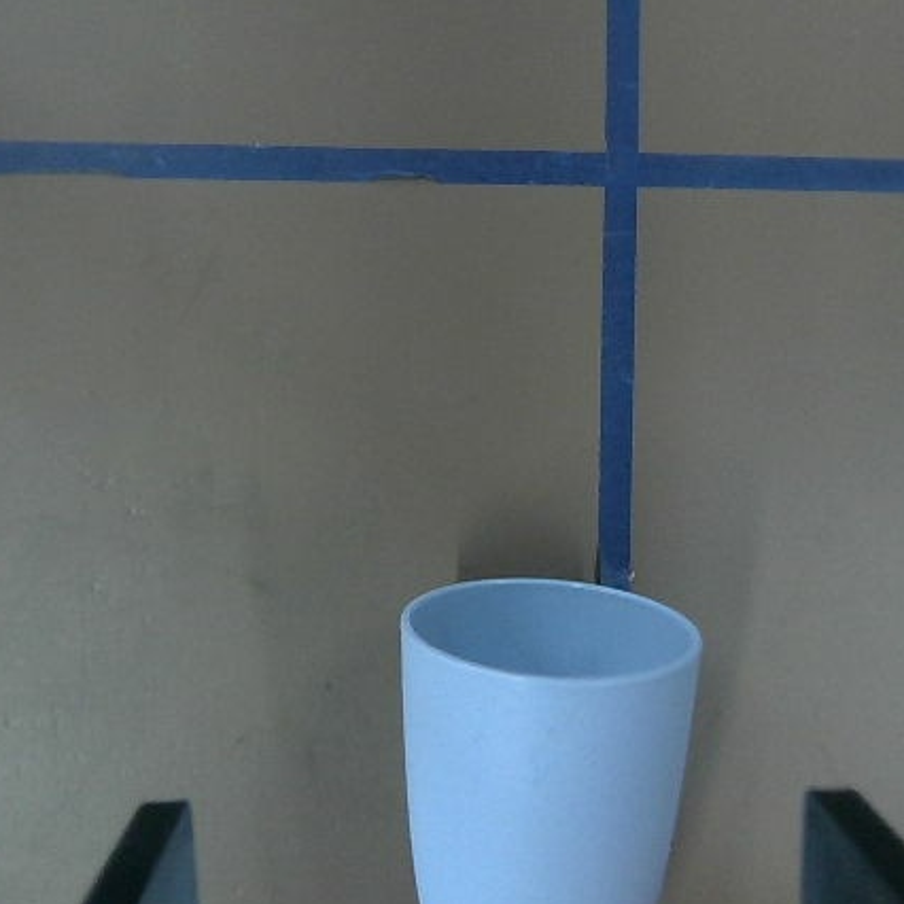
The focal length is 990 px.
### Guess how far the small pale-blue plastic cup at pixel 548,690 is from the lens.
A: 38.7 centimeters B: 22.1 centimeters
B: 22.1 centimeters

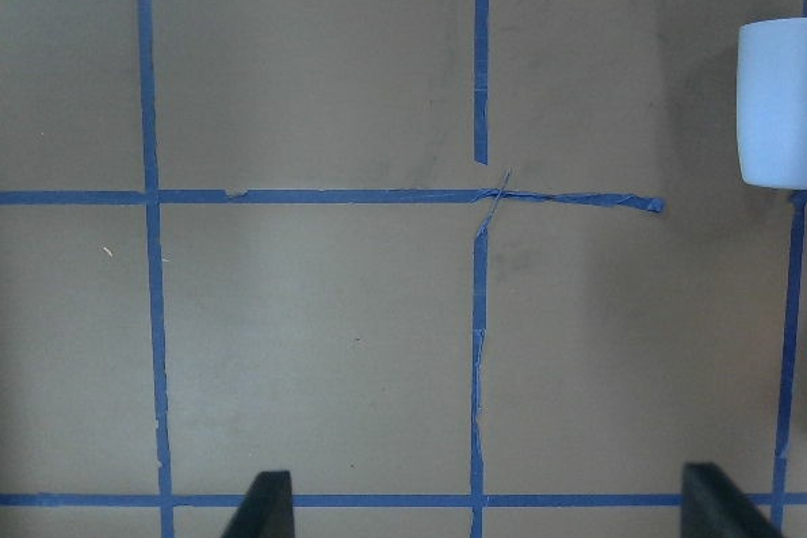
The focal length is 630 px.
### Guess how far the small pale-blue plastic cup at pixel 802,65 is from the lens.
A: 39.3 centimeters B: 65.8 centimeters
A: 39.3 centimeters

